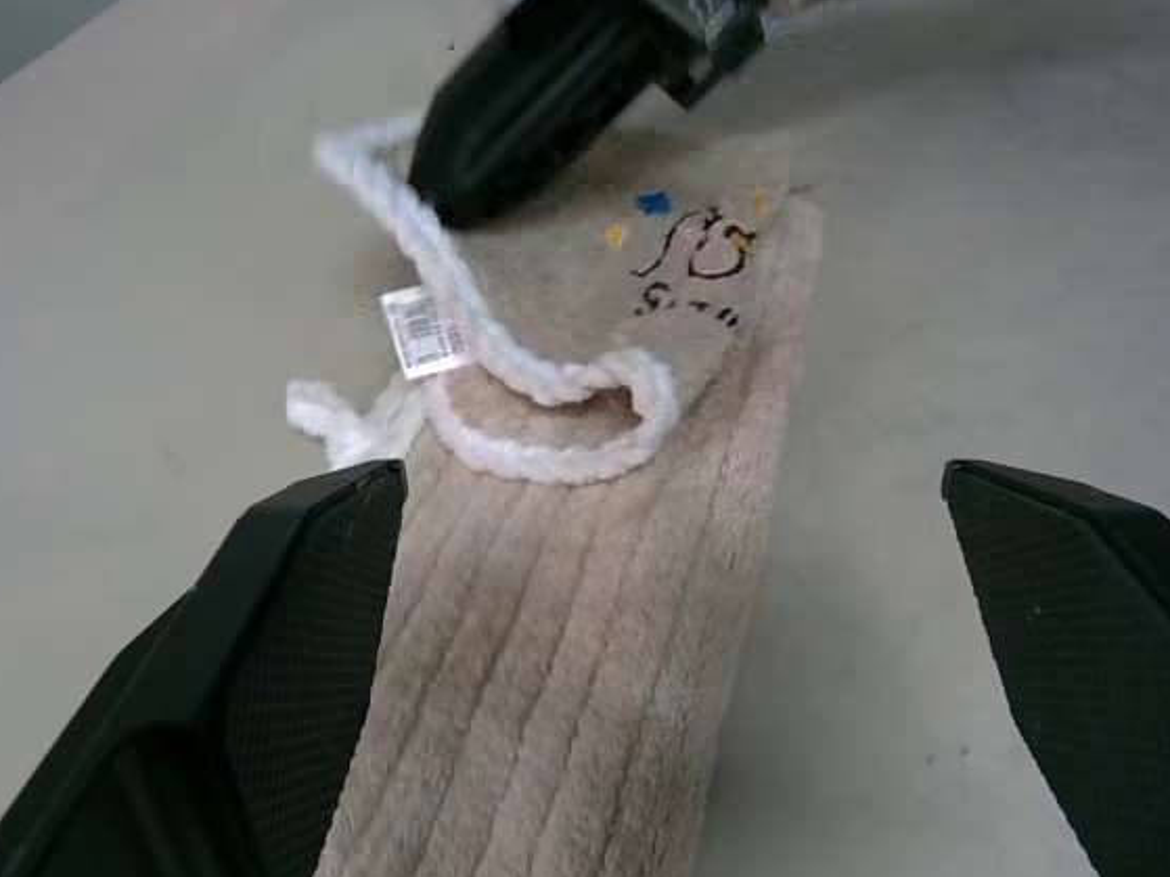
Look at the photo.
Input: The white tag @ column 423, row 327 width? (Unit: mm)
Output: For the white tag @ column 423, row 327, the width is 16 mm.
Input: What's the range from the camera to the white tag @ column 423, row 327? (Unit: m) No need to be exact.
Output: From the viewpoint of this photo, the white tag @ column 423, row 327 is 0.23 m away.
